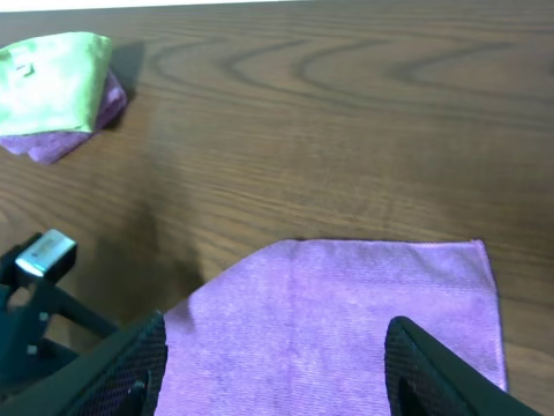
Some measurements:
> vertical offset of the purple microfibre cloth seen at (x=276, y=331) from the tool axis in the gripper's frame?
5.7 inches down
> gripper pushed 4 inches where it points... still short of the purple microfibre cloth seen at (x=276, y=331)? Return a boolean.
true
